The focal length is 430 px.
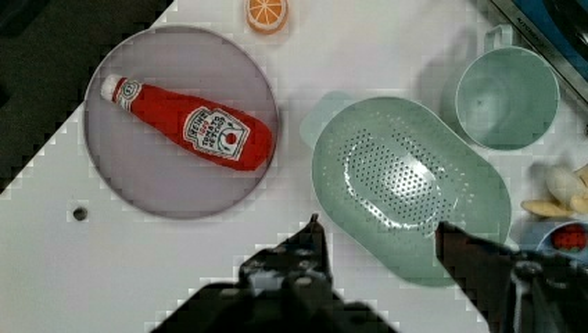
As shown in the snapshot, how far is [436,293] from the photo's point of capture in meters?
0.578

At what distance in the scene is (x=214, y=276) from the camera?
0.578 metres

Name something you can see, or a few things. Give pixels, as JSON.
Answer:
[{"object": "strainer", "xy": [408, 186]}, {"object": "cup", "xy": [508, 97]}]
